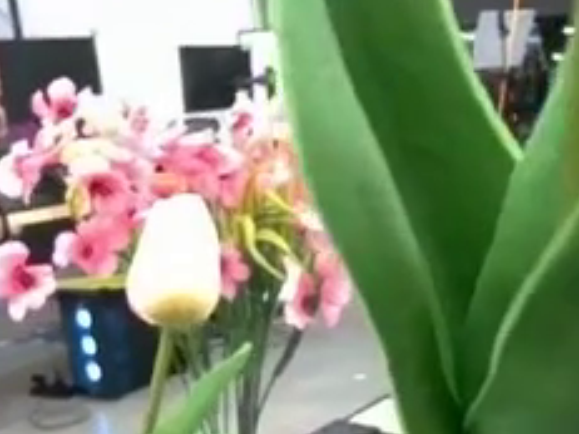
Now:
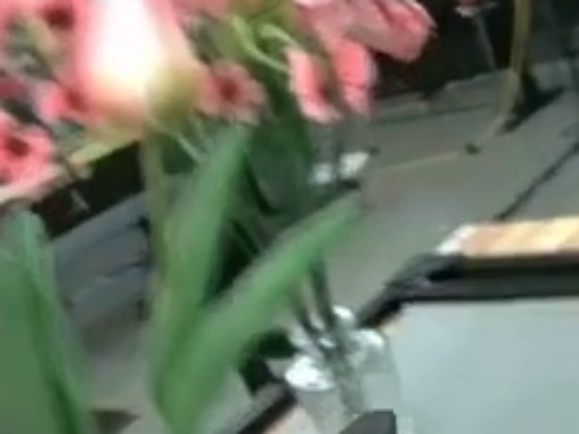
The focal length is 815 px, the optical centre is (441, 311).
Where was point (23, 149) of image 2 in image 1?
[32, 282]
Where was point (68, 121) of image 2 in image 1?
[76, 266]
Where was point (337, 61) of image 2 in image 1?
[322, 279]
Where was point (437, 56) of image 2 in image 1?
hidden
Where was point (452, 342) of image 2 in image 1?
out of view
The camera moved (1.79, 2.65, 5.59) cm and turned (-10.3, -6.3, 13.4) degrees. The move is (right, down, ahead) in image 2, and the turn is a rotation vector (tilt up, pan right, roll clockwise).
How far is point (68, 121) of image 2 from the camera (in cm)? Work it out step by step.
Match in image 1: (76, 266)
Lens distortion: small
Corrected for the turn = (76, 266) rotated by (10.3, 6.3, -13.4) degrees = (156, 197)
Parallax in x = 156 - 68 = 88 px
Pixels from centre = 156 - 441 = -285 px
Depth = (focal length * move right - pixels from centre * move ahead) / parallax = (815 * 1.79 - (-285) * 5.59) / 88 = (1458.85 - (-1593.15)) / 88 = 3052 / 88 = 34.7 cm
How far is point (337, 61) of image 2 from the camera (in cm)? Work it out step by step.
Match in image 1: (322, 279)
Lens distortion: small
Corrected for the turn = (322, 279) rotated by (10.3, 6.3, -13.4) degrees = (389, 151)
Parallax in y = 151 - 61 = 90 px
Pixels from centre = 151 - 311 = -160 px
Depth = (focal length * move down - pixels from centre * move ahead) / parallax = (815 * 2.65 - (-160) * 5.59) / 90 = (2159.75 - (-894.4)) / 90 = 3054.15 / 90 = 33.9 cm
